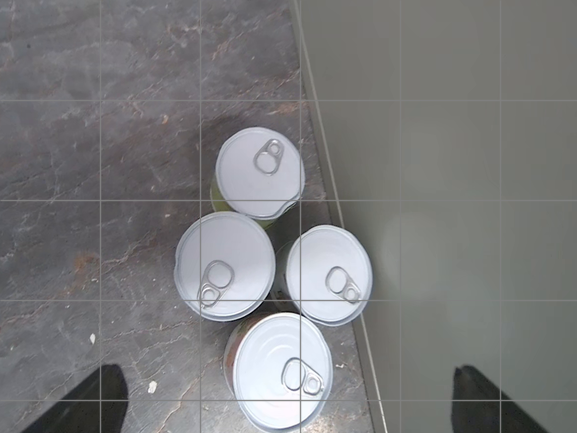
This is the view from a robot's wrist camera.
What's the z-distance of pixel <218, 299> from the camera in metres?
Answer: ~0.243 m
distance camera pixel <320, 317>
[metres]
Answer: ~0.265 m
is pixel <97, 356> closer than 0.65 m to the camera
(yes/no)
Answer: yes
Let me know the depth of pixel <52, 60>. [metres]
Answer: ~0.298 m
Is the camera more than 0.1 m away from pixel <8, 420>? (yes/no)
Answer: yes
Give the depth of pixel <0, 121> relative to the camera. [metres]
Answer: ~0.276 m
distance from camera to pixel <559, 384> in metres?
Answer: ~0.157 m
